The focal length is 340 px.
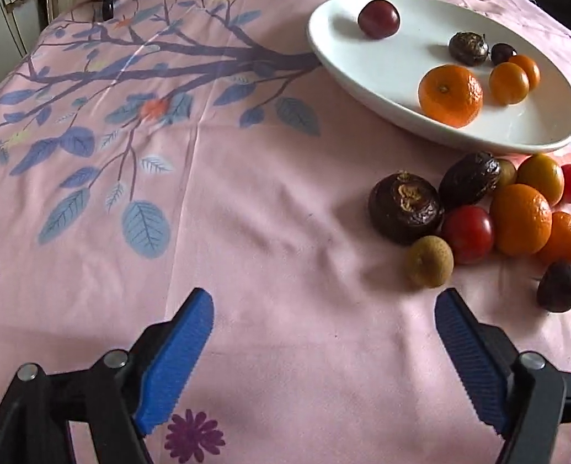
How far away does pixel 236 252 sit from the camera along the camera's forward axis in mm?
173

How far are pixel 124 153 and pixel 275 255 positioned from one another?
0.13 m

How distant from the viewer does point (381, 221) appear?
0.553 feet

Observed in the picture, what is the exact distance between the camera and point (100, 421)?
5.7 centimetres

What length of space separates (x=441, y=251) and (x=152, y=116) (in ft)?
0.71

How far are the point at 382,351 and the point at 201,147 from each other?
16.2 cm

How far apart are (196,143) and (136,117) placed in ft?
0.21

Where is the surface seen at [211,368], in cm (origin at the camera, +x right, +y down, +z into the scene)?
(-3.4, 6.2, 14.2)

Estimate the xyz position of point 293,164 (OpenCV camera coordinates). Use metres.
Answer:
(0.004, -0.041, 0.203)

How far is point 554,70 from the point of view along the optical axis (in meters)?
0.23

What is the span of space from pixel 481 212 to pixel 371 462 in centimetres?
13.1

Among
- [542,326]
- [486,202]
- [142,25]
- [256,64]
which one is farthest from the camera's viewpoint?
[142,25]

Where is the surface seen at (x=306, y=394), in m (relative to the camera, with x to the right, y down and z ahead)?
(0.007, 0.071, 0.136)

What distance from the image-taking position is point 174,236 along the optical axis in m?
0.18

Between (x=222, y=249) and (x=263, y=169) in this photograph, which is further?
(x=263, y=169)

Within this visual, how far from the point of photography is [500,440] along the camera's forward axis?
11.3 centimetres

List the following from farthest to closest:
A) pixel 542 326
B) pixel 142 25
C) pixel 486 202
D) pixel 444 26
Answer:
pixel 142 25 → pixel 444 26 → pixel 486 202 → pixel 542 326

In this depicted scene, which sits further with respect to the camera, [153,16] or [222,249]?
[153,16]

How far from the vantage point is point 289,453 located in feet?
0.40

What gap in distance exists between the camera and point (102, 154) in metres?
0.21

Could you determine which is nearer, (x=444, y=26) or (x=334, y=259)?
(x=334, y=259)

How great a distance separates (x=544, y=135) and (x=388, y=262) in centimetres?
17.9

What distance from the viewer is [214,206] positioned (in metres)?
0.19
